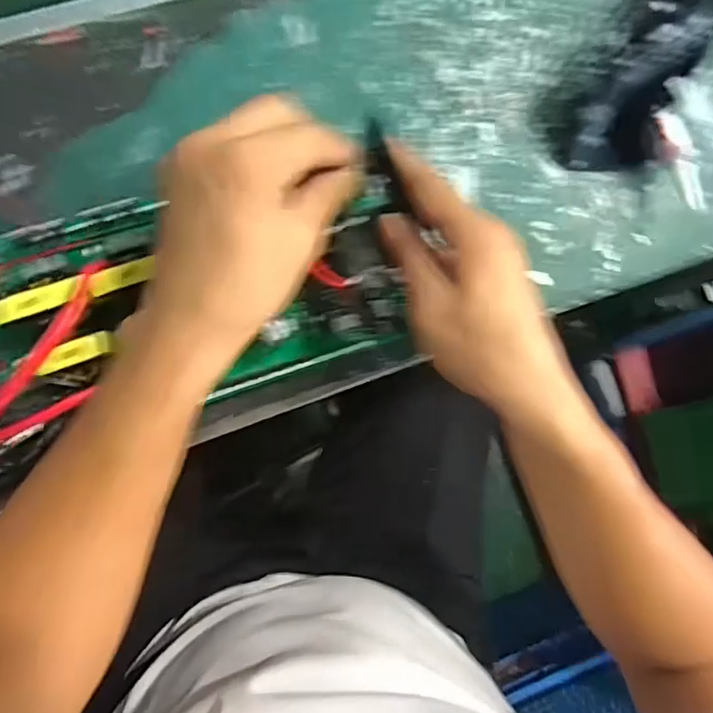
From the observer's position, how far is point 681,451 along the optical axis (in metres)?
0.937

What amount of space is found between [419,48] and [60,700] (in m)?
0.416

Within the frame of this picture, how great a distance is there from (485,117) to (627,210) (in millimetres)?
118

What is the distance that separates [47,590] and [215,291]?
15.3 centimetres

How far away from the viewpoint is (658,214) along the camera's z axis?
368 millimetres

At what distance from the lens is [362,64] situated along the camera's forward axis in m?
0.354

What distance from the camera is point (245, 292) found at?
9.65 inches

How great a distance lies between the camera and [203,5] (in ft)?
1.136

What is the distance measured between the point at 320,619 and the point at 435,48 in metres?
0.404

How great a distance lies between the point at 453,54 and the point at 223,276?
0.244 metres

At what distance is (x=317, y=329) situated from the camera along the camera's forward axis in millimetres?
344

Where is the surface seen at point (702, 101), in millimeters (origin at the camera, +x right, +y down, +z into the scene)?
(252, -185, 370)

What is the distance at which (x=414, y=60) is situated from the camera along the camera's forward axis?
0.356m

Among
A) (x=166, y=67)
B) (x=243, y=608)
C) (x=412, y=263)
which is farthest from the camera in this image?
(x=243, y=608)

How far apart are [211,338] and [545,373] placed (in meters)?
0.155

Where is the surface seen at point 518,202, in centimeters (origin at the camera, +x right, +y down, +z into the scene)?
(11.2, -10.6, 35.9)

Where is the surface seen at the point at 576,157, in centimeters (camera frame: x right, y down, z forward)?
(15.2, -13.7, 35.6)

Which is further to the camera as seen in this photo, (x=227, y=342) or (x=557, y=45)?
(x=557, y=45)

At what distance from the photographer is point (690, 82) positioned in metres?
0.370

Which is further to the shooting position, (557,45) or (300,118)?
(557,45)

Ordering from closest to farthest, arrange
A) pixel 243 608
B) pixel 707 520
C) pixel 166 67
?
pixel 166 67 → pixel 243 608 → pixel 707 520

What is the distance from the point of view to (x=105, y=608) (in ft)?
0.865

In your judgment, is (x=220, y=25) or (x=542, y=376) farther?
(x=220, y=25)
